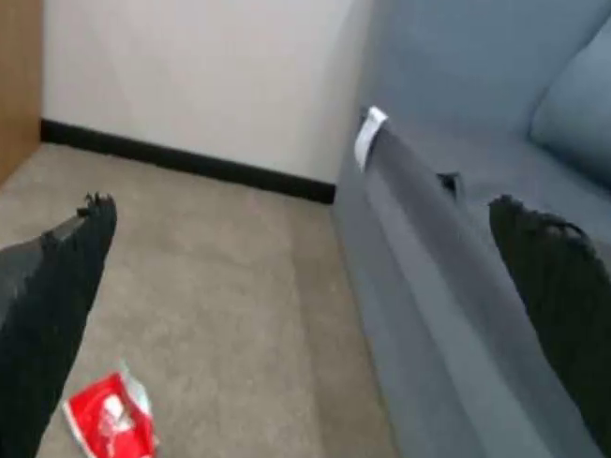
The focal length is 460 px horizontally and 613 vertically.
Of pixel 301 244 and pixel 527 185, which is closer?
pixel 527 185

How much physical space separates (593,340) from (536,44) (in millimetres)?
1132

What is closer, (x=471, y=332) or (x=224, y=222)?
(x=471, y=332)

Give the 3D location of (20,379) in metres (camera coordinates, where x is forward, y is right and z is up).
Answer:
(0.077, -0.051, -0.020)

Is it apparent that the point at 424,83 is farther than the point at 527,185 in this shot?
Yes

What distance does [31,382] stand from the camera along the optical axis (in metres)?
0.08

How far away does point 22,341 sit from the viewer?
79 millimetres

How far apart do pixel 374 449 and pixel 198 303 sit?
36.5 centimetres

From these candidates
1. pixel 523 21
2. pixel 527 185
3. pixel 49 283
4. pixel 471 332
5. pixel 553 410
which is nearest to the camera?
pixel 49 283

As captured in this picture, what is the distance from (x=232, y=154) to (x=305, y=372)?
1.999ft

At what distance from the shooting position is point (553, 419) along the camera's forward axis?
41.1 centimetres

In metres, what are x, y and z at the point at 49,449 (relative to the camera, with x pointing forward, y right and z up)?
(0.556, -0.324, -0.209)

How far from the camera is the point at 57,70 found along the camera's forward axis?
3.697 feet

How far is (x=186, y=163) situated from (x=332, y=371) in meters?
0.66

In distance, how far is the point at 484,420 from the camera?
488 millimetres

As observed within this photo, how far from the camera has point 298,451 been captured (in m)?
0.67

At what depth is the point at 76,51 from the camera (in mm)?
1119

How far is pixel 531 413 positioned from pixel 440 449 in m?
0.15

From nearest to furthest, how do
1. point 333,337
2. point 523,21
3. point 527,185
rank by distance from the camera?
point 527,185 < point 333,337 < point 523,21

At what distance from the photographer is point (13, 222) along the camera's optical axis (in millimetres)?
876

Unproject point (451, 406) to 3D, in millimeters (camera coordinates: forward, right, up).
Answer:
(550, 167, -155)

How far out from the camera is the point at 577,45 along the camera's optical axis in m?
1.08

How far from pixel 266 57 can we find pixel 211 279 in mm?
504
